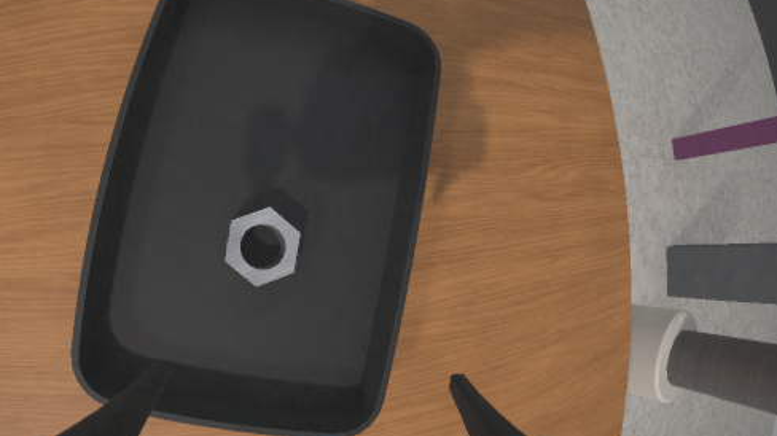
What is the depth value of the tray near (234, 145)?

205mm.

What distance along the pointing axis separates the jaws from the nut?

79mm.

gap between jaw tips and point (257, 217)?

90mm.

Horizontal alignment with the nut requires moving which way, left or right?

Left.

